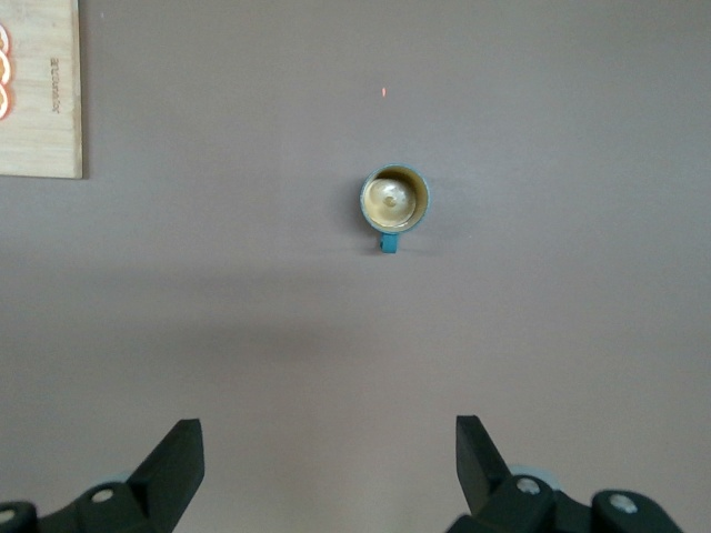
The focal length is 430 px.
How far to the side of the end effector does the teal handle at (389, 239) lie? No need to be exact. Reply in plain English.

Measured left/right from the fingertips, the teal handle at (389, 239) sits 2 in to the right.

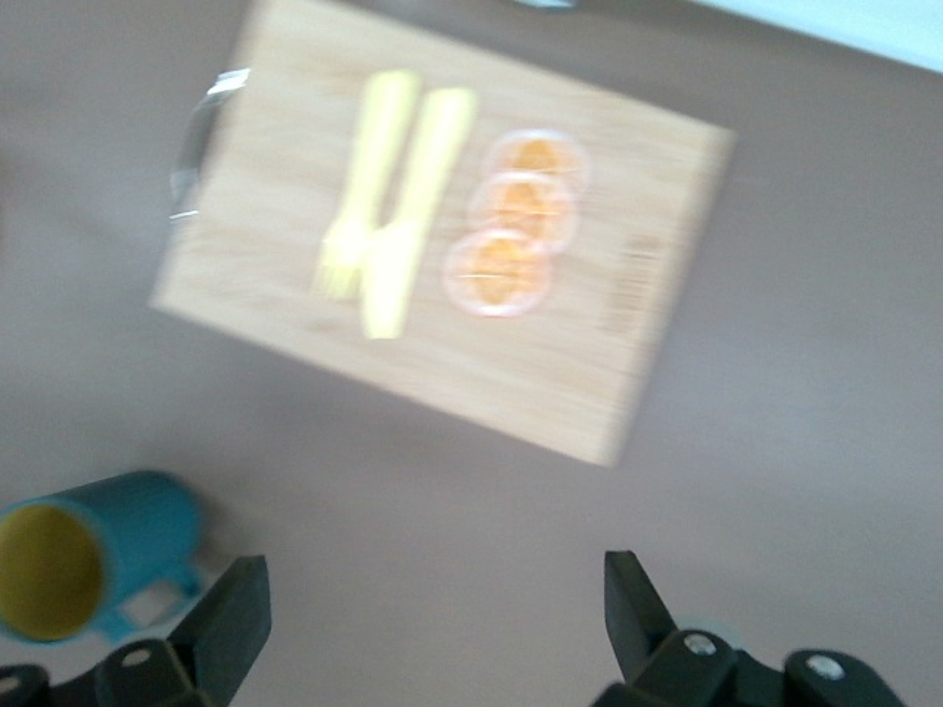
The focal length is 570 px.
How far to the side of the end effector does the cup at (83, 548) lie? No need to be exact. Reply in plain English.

Measured left/right from the fingertips, the cup at (83, 548) sits 9 in to the left.

